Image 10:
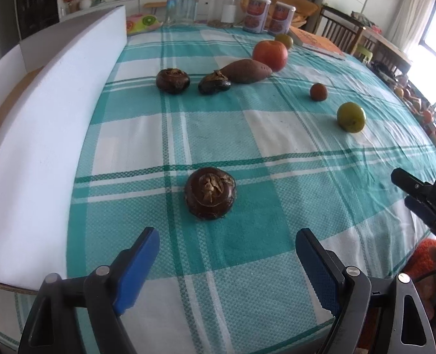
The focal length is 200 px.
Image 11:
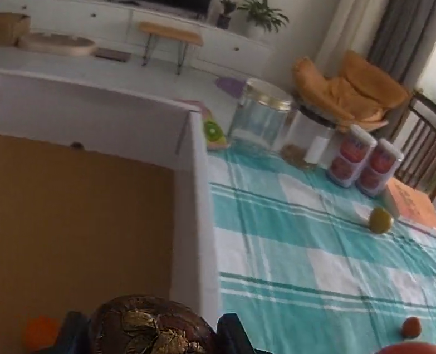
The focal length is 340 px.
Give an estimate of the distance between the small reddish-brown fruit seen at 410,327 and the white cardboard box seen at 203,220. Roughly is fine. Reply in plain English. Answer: ~14 inches
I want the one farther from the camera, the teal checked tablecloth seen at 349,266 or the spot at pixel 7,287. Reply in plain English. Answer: The teal checked tablecloth seen at 349,266 is further.
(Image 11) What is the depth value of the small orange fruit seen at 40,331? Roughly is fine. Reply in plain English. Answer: 8 inches from the camera.
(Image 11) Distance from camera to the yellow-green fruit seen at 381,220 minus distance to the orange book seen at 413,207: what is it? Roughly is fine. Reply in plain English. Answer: Roughly -6 inches.
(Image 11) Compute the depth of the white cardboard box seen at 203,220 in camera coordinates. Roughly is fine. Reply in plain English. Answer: Looks like 11 inches.
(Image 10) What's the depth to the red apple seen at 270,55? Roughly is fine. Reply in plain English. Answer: Roughly 11 inches.
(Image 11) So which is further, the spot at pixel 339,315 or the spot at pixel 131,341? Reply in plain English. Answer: The spot at pixel 339,315 is farther.
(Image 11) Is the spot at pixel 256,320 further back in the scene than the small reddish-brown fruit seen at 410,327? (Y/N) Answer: N
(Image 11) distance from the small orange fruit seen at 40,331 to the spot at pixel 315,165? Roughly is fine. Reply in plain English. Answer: Estimated: 24 inches.
